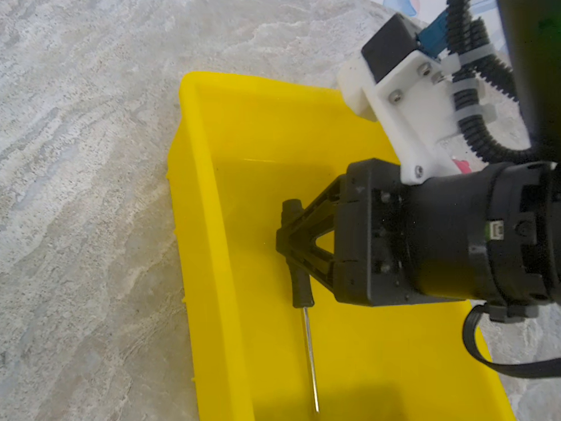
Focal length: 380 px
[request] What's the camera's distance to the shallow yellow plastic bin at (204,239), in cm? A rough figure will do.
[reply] ~20 centimetres
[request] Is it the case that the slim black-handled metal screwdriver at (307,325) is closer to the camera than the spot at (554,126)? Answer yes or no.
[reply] no
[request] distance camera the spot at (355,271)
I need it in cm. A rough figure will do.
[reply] ~19 centimetres
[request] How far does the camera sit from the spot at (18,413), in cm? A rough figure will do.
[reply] ~18 centimetres
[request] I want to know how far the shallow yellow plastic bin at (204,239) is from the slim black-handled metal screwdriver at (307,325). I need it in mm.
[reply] ~119 millimetres
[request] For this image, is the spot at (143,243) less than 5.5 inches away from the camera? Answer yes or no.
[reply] no
